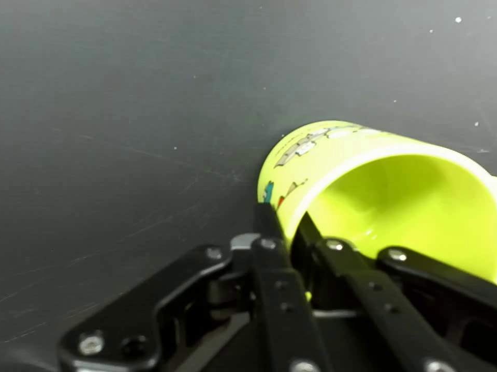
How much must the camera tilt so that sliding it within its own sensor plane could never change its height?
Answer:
roughly 17 deg
